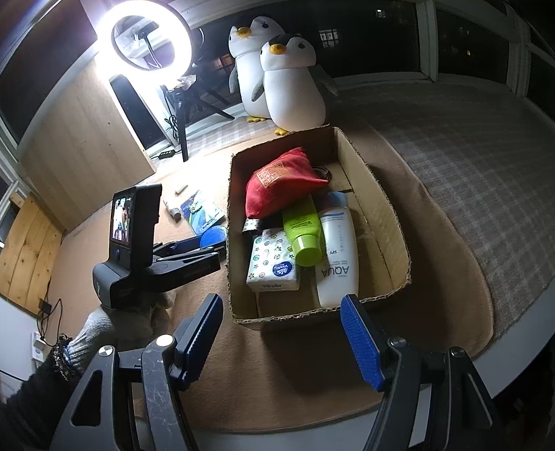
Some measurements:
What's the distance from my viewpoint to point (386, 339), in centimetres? Approx. 7.1 cm
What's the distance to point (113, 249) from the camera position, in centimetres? Approx. 18.2 cm
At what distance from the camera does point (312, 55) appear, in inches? Approx. 11.8 in
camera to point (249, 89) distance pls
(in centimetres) Approx. 44.5 cm
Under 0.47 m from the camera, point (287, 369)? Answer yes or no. Yes
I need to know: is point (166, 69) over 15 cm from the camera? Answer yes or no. Yes
